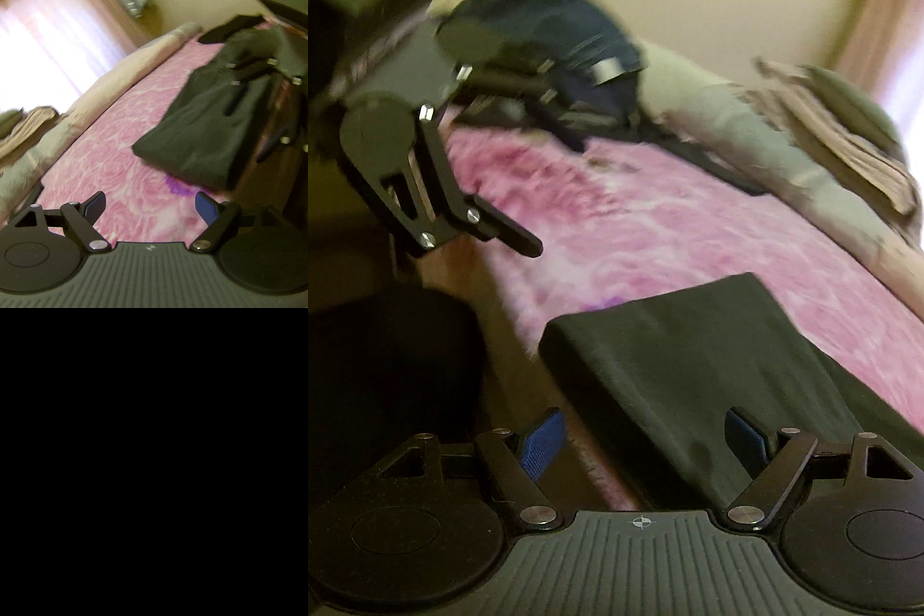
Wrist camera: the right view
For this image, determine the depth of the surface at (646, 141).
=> ~0.73 m.
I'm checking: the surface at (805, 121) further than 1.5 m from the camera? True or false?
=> False.
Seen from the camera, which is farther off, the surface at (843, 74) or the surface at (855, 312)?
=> The surface at (843, 74).
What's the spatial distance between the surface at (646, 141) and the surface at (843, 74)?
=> ~1.99 m.
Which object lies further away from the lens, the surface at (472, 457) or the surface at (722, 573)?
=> The surface at (472, 457).
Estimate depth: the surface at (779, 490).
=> ~0.06 m.
